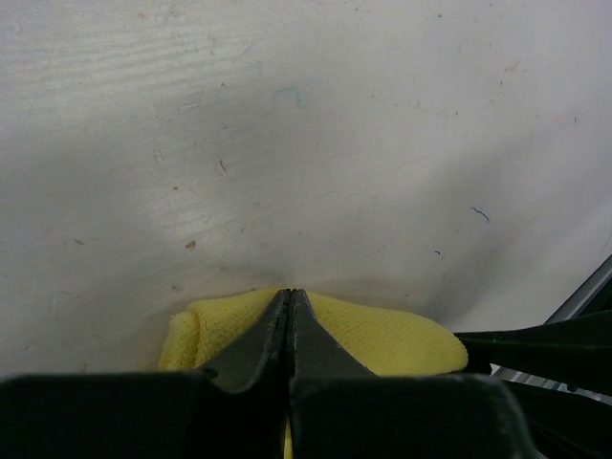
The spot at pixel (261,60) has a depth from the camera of 13.1 centimetres.
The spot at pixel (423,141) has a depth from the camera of 18.7 centimetres.
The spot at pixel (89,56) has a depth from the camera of 10.2 centimetres.
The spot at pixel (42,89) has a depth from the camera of 9.8 centimetres.
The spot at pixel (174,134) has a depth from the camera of 11.9 centimetres.
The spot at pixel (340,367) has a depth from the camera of 7.5 centimetres.
